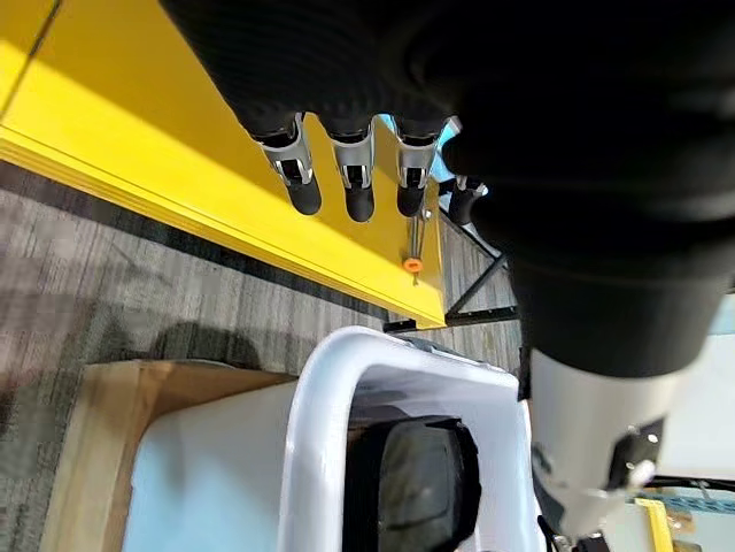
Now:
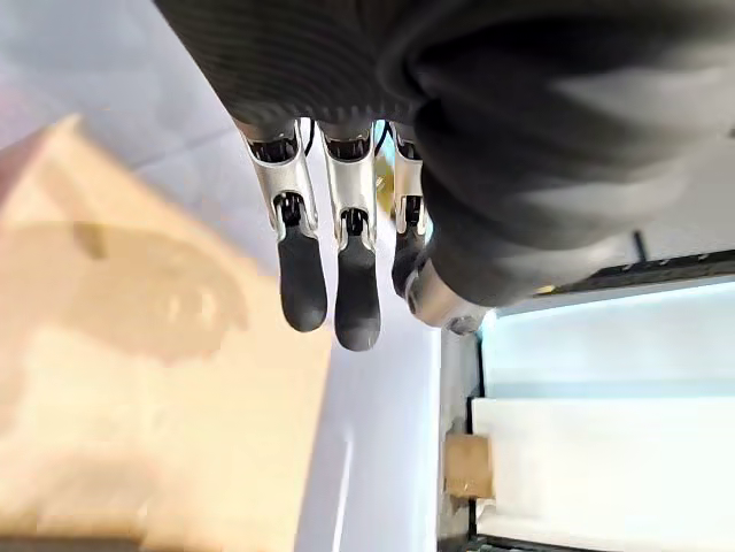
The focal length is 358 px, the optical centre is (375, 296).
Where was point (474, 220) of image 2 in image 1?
on the gripper
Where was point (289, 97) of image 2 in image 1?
on the gripper
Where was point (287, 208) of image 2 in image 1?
moved
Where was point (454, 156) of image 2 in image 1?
on the gripper
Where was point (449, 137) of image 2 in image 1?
on the gripper
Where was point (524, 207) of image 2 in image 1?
on the gripper
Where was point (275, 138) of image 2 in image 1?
on the gripper
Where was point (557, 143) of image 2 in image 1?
on the gripper
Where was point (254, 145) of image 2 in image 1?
on the gripper
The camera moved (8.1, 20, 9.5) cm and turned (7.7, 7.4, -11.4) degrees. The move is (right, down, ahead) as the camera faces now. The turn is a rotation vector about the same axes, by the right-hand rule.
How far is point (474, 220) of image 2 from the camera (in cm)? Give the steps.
Match in image 1: it moves with the camera, so can't triangulate
Depth by eye ≈ 6.5 cm
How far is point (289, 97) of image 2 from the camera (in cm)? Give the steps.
Match in image 1: it moves with the camera, so can't triangulate
Depth by eye ≈ 8.2 cm
